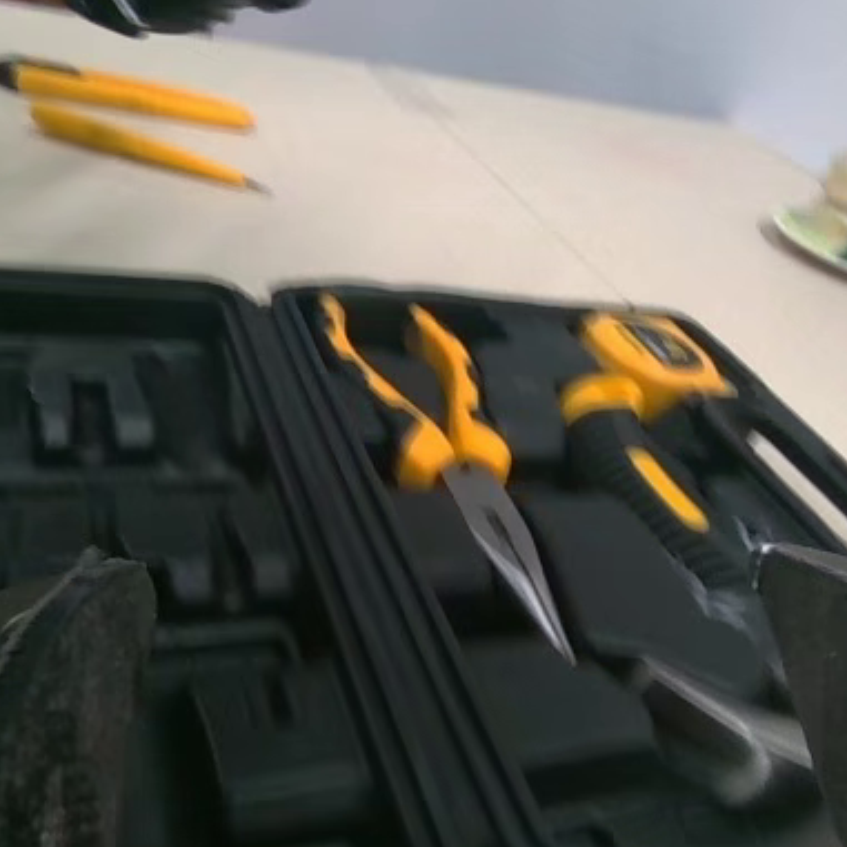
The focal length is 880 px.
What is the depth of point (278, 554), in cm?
21.1
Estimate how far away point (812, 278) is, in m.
0.544
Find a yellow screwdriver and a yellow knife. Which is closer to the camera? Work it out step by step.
Yellow screwdriver: pixel (145, 150), depth ≈ 43.7 cm
Yellow knife: pixel (123, 92), depth ≈ 49.0 cm
Depths: 43.7 < 49.0
Closer to the camera: yellow screwdriver
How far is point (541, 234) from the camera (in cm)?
49.3
